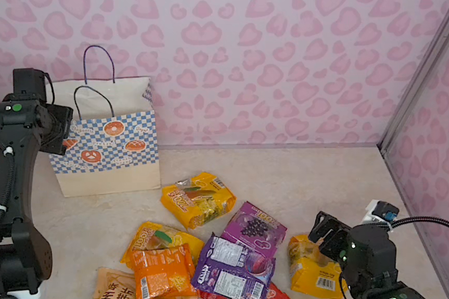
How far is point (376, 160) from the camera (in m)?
1.221
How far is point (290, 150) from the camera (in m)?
1.235
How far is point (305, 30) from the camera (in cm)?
98.0
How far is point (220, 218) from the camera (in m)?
1.047
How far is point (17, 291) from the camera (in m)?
0.605
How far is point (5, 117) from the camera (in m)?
0.652
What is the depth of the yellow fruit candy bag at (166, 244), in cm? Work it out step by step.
Real size ≈ 18.3 cm
Opposite edges: (129, 244), (203, 244)
Size in the image = 203 - 129 = 74 px
Focal length ≈ 390 px
Depth = focal length * real size / size in the image = 390 * 18.3 / 74 = 96.4 cm
